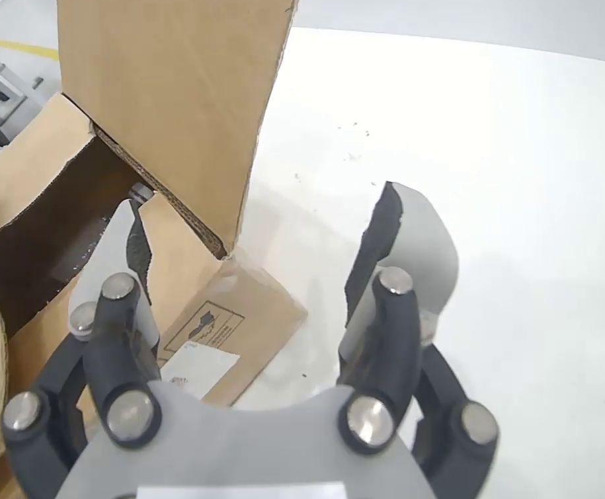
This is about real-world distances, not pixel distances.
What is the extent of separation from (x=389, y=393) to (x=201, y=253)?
128 millimetres

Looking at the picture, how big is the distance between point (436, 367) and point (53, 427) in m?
0.09

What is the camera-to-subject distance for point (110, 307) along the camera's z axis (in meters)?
0.08

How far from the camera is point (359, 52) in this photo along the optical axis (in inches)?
15.31

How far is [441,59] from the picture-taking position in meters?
0.35

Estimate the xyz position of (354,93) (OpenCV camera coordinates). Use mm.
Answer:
(62, -187, 369)

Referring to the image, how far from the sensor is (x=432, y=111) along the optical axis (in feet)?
1.09

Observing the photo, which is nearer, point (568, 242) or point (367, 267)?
point (367, 267)

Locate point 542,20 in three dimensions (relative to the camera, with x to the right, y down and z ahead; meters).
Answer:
(0.860, -0.796, 1.061)

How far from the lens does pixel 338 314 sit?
293 mm

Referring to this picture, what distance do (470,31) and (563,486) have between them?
139.6cm

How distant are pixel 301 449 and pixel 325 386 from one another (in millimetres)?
230

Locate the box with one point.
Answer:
(163, 61)

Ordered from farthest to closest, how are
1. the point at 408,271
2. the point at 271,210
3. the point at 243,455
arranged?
the point at 271,210 > the point at 408,271 > the point at 243,455

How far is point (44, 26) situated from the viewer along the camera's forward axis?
7.801 ft

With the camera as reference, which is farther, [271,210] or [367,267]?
[271,210]

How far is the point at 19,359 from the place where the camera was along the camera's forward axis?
19.2 cm

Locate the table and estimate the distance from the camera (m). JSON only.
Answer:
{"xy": [508, 129], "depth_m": 0.304}

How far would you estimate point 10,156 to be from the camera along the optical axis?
0.848ft
